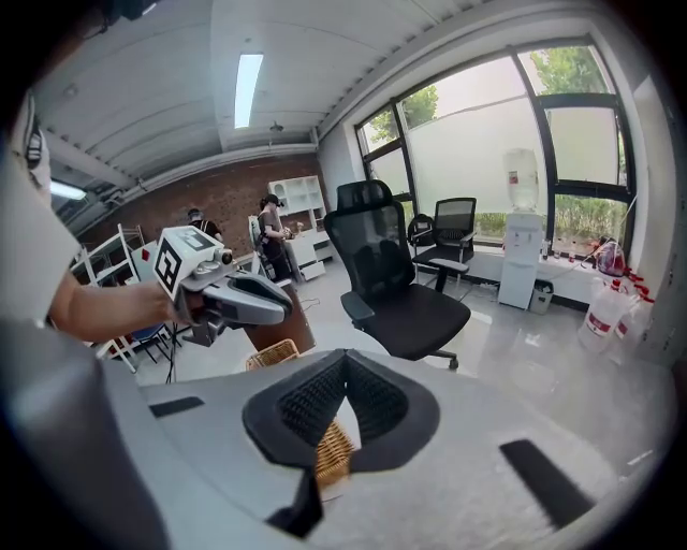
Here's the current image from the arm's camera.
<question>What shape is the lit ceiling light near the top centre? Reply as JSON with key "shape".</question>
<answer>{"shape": "rectangular"}</answer>
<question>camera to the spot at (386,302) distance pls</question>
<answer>96.5 cm</answer>
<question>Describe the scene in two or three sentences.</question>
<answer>A fisheye view shows a room with office chairs, a water dispenser by large windows, and a brick wall at the back. A gripper's jaws fill the foreground, and an arm at the left holds another gripper-like device with a black-and-white marker on it. Two people in dark clothes are in the background.</answer>
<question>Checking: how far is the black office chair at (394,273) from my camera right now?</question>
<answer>100.5 cm</answer>
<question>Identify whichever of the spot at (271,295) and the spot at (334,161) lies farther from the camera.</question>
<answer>the spot at (334,161)</answer>
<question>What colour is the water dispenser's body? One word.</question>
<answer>White</answer>
